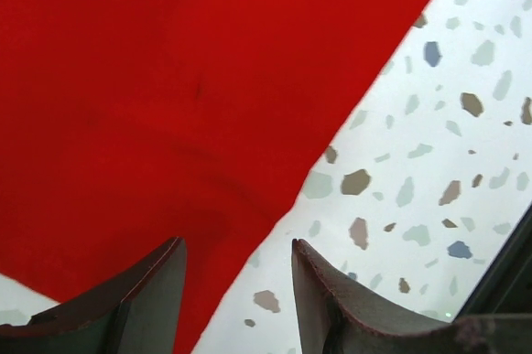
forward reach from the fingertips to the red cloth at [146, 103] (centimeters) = 8.3
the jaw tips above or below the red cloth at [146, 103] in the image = below
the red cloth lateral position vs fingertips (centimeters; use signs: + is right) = -5.2
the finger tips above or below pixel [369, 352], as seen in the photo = above
